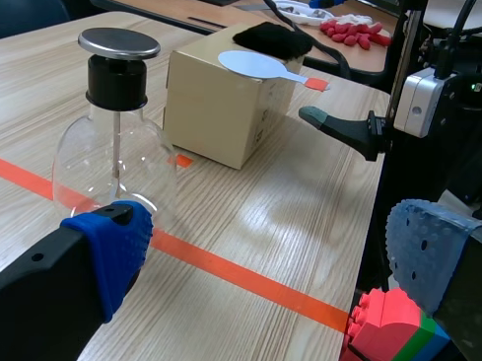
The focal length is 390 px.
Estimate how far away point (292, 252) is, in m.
0.342
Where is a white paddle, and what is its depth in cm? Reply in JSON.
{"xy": [260, 64], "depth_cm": 38.9}
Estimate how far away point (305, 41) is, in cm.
46.2
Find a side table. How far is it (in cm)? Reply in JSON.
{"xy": [178, 7], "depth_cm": 89.1}
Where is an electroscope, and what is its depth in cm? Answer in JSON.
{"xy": [117, 145], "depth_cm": 26.4}
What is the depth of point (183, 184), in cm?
39.0
